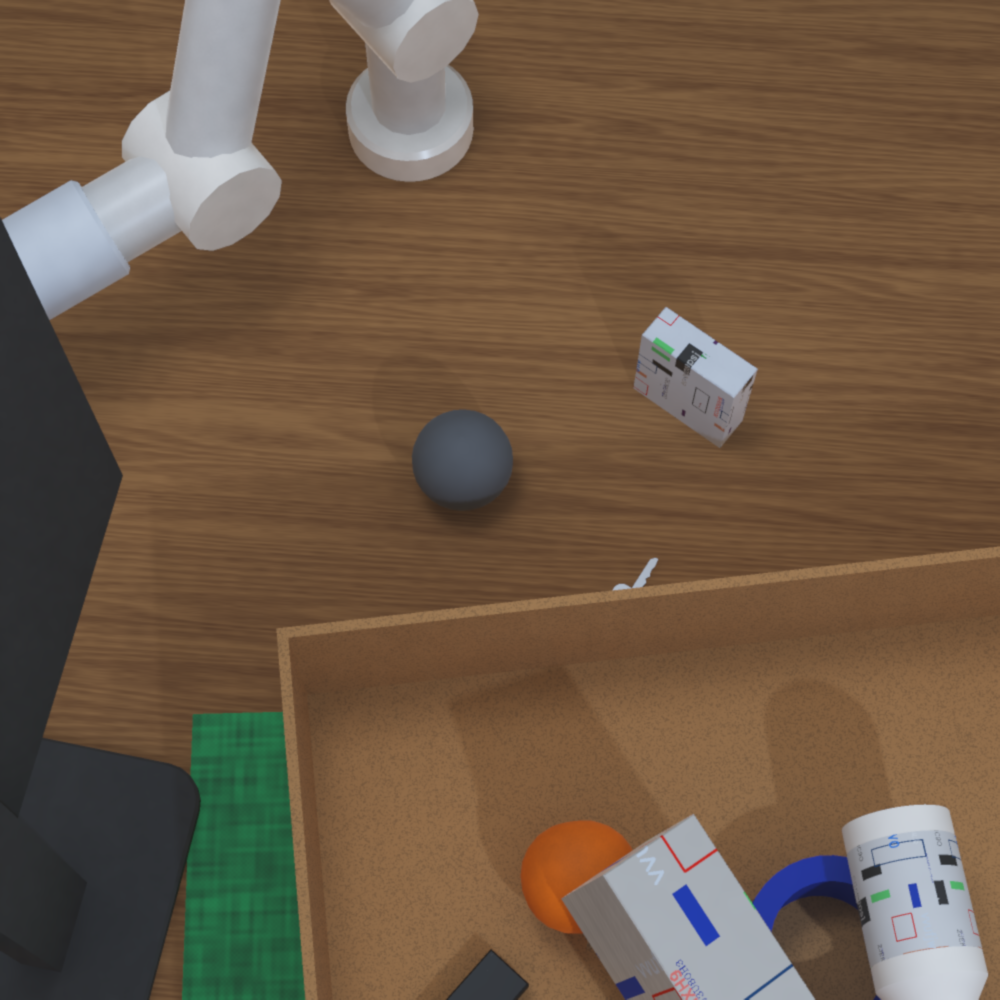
distance from pixel (85,569) to the box at (693,377): 403 mm.
measured depth of the ball at (462,460): 1176 mm.
lens-to-box at (693,377) distance: 1191 mm.
pixel (984,922) range from camera: 1124 mm.
dist the ball at (462,460) to pixel (876,782): 331 mm.
pixel (26,744) depth: 1040 mm.
